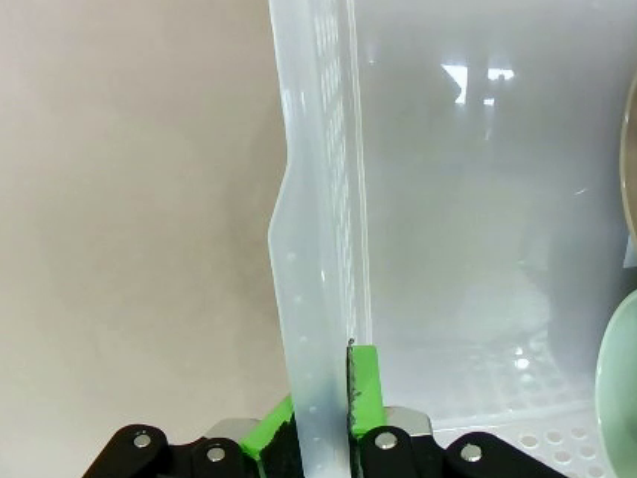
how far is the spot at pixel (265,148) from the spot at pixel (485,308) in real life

Approx. 10.8 cm

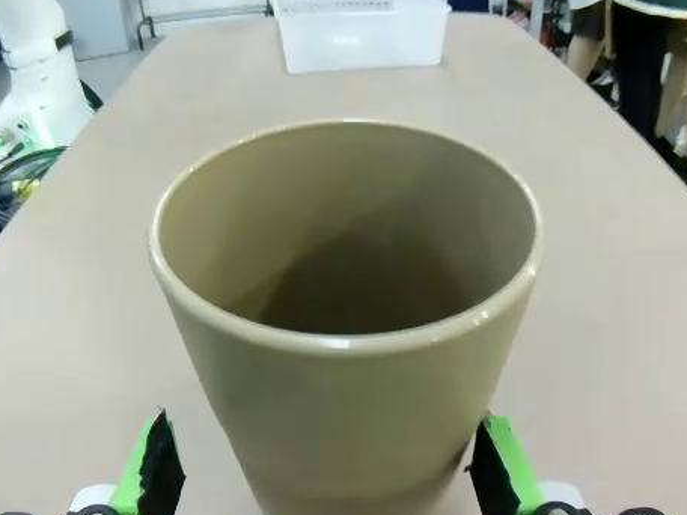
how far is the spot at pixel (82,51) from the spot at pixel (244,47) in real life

Approx. 353.2 cm

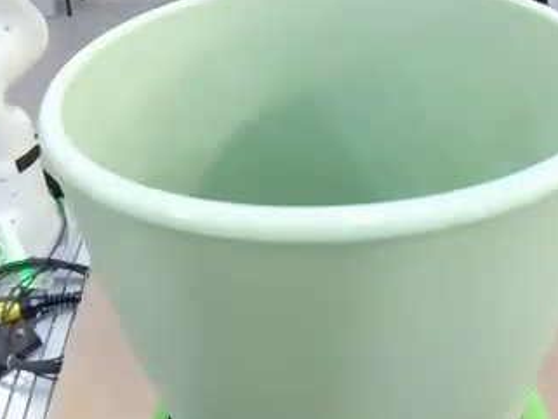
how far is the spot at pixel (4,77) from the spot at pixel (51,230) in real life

Approx. 28.4 cm

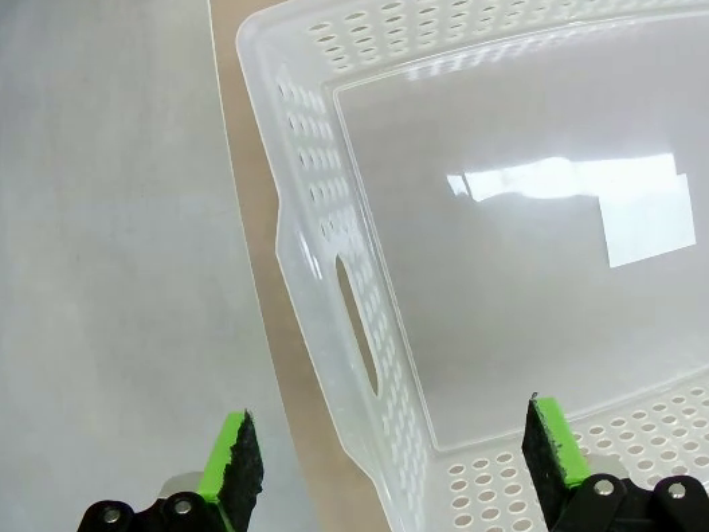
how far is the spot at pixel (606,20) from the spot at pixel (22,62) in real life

Approx. 148.3 cm

